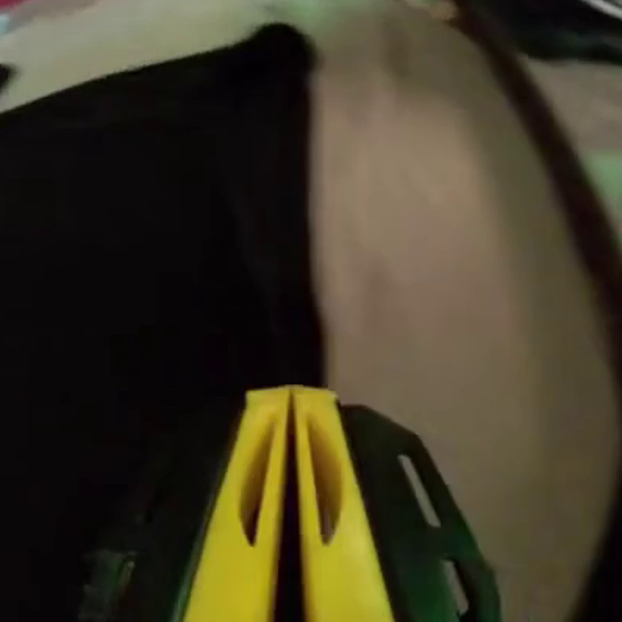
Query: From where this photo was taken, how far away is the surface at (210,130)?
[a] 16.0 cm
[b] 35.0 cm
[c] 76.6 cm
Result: [b] 35.0 cm
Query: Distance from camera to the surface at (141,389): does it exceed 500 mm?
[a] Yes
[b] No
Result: [b] No
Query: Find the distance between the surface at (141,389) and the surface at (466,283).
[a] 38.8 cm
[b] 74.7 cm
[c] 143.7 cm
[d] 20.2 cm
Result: [d] 20.2 cm
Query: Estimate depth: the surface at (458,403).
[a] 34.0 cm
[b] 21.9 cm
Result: [b] 21.9 cm
